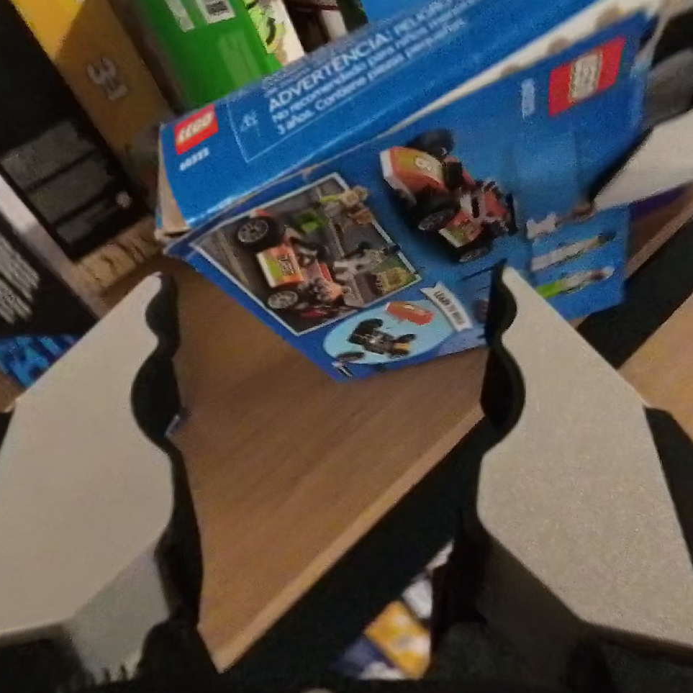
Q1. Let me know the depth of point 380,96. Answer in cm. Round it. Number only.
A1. 15

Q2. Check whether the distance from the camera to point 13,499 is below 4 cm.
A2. no

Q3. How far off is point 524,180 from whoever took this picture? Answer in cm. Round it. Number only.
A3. 18

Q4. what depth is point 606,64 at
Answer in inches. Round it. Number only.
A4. 6

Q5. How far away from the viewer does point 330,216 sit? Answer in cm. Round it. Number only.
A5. 17

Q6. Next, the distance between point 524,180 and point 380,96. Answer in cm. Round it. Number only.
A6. 6

